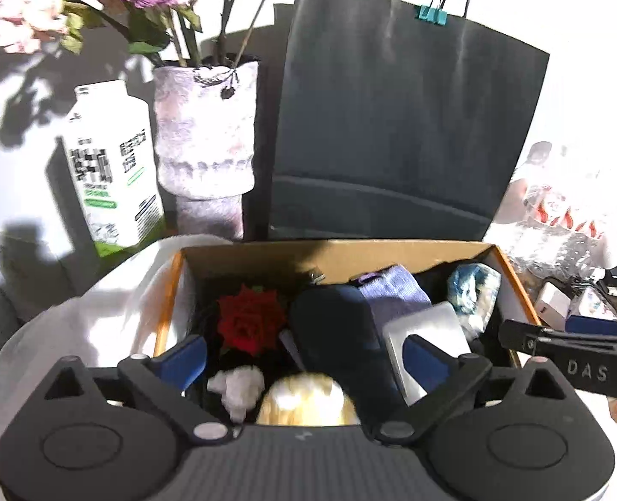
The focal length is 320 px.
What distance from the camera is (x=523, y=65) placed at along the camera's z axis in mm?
210

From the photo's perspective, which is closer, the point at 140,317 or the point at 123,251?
the point at 140,317

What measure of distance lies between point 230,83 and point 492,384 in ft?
0.97

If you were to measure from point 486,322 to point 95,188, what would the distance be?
0.42 m

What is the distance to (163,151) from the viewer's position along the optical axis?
304 mm

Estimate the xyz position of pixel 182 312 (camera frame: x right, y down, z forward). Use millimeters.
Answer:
(-104, 51, 247)

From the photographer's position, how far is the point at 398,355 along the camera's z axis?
23.3 centimetres

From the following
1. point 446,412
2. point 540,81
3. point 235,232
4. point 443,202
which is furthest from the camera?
point 235,232

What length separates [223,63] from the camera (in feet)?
0.82

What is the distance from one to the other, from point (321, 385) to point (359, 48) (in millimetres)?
270

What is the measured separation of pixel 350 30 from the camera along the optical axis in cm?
23.3

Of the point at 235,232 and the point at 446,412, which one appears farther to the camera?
the point at 235,232

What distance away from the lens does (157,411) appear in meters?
0.07

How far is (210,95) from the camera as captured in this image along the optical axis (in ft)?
0.85

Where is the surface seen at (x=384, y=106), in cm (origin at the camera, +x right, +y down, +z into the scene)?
(7.2, -13.5, 27.3)

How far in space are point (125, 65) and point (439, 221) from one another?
0.47 m

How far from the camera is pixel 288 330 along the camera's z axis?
257mm

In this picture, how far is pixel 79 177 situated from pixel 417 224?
0.37m

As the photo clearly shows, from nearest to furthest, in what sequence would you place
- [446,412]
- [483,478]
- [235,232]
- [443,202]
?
[483,478]
[446,412]
[443,202]
[235,232]

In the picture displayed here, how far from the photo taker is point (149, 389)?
71mm

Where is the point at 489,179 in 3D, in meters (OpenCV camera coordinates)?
(0.188, -0.075, 0.288)

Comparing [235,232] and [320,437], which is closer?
[320,437]

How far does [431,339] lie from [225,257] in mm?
186
